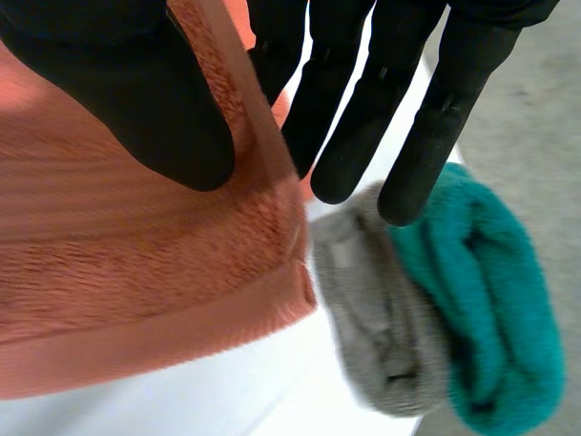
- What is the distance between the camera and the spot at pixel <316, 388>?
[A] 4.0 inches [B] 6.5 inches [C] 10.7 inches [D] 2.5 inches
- [C] 10.7 inches
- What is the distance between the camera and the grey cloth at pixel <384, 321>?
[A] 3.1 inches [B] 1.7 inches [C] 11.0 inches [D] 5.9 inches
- [C] 11.0 inches
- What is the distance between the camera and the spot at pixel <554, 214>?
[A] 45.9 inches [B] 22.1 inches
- [B] 22.1 inches
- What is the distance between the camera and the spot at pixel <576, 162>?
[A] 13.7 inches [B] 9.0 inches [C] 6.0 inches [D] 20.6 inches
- [D] 20.6 inches
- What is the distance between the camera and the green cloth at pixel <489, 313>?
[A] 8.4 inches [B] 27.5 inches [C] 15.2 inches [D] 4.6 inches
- [A] 8.4 inches
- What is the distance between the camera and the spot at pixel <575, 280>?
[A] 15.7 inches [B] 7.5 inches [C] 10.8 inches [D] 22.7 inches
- [D] 22.7 inches
